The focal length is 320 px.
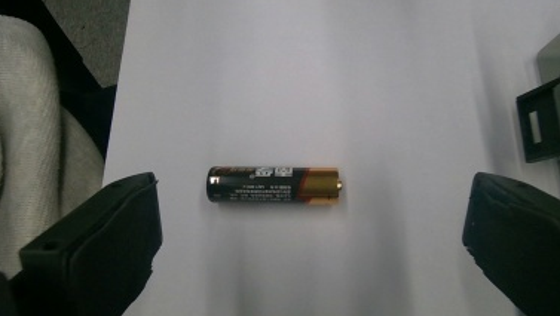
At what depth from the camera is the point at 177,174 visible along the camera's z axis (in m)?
0.136

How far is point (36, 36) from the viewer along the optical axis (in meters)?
0.212

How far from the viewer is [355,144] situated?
0.442ft

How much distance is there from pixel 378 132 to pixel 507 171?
53 mm

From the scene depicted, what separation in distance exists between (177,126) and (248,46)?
0.049 meters

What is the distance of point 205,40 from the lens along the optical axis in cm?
15.3

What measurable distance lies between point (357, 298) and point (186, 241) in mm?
69

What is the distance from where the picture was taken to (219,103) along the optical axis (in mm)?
144

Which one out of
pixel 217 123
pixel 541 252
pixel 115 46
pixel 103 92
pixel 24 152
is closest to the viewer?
pixel 541 252

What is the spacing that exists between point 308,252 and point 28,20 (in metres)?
0.367

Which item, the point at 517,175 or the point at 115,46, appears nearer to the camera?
the point at 517,175

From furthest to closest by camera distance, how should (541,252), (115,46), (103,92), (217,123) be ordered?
(115,46) > (103,92) > (217,123) > (541,252)

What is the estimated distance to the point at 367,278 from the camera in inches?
4.74

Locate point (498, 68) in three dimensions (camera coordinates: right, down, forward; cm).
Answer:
(9.5, -3.9, 14.0)

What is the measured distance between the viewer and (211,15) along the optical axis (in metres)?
0.157

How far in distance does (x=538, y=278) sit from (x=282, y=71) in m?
0.115

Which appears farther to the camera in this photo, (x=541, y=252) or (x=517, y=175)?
(x=517, y=175)

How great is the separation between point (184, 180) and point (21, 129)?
0.361 ft

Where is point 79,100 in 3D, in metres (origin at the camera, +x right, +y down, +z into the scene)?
(-0.175, -0.051, 0.282)

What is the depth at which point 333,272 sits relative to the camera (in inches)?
4.79

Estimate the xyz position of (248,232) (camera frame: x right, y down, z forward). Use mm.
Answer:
(-12, 29, 128)

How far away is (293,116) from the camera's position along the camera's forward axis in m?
0.140

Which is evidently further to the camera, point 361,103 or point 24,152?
point 24,152
